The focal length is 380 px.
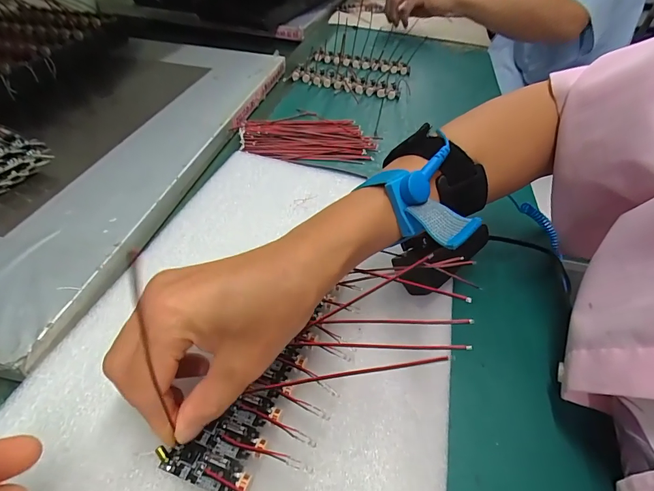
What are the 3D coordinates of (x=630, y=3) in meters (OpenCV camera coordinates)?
(0.688, -0.548, 0.858)

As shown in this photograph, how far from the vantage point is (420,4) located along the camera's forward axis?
0.759m

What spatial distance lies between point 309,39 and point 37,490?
77.0cm

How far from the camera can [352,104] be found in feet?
1.671

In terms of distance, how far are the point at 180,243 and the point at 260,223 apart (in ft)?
0.202

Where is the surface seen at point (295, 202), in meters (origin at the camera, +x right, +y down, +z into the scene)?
(-0.027, -0.038, 0.328)

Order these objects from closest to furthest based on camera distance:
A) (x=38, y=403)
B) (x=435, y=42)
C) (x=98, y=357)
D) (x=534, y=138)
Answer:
(x=38, y=403) → (x=98, y=357) → (x=534, y=138) → (x=435, y=42)

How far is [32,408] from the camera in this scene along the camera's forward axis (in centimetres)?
18.8

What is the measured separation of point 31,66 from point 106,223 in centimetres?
28.2

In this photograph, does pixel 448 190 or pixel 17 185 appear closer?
pixel 448 190

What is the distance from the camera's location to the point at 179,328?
0.148m

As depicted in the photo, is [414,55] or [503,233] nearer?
[503,233]

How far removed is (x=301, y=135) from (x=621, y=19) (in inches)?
36.47

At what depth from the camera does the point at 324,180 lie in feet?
1.171

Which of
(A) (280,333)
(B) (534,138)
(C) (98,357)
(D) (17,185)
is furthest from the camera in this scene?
(D) (17,185)

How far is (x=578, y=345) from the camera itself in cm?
20.9

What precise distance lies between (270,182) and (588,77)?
0.799 ft

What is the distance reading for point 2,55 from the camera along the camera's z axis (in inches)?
15.83

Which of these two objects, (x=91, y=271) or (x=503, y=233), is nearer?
(x=91, y=271)

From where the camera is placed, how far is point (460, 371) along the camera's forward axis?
0.780 feet

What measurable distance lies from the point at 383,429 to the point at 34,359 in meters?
0.189

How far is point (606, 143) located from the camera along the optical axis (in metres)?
0.213

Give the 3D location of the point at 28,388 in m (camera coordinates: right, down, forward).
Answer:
(-0.154, 0.074, 0.195)
